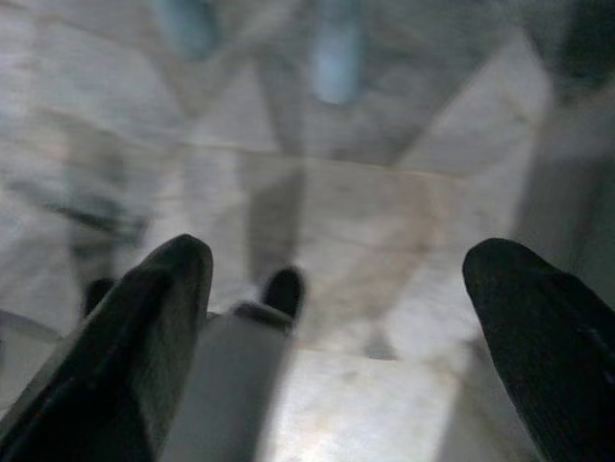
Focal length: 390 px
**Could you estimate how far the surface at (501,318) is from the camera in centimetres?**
8.6 cm

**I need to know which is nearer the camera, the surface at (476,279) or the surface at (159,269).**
the surface at (159,269)

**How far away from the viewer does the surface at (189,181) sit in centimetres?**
65.6 cm

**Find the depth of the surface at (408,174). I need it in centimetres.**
67.9 cm

